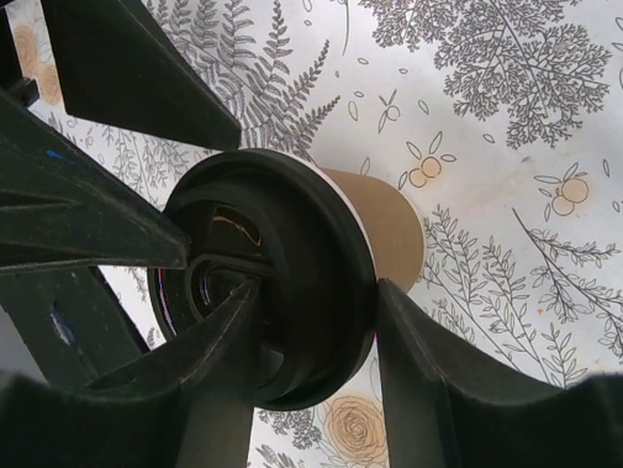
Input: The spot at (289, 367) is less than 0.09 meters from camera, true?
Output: no
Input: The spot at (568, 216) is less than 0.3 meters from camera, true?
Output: yes
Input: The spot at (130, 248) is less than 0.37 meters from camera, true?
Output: yes
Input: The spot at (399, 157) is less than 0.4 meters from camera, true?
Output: yes
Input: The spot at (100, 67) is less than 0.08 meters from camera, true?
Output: no
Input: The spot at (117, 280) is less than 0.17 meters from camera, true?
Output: no
